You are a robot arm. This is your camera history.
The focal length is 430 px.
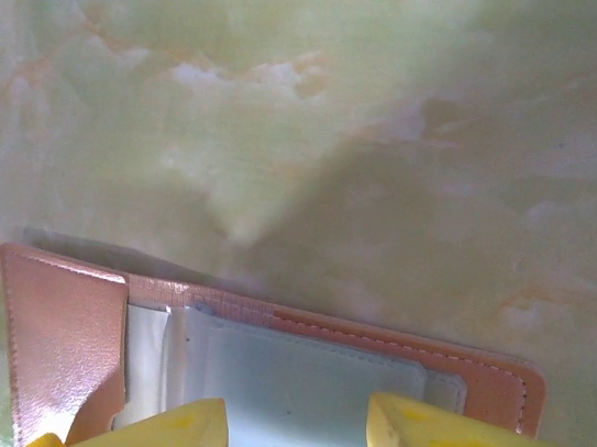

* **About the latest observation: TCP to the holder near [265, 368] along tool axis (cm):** 1.6
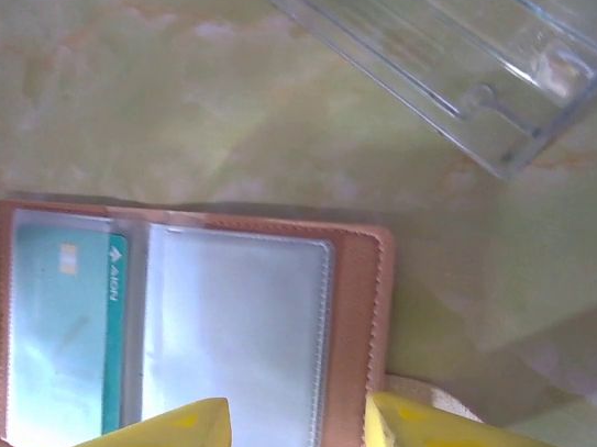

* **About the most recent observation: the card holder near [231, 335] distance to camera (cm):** 13.8
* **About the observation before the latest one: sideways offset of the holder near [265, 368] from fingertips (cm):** 0.8 to the left
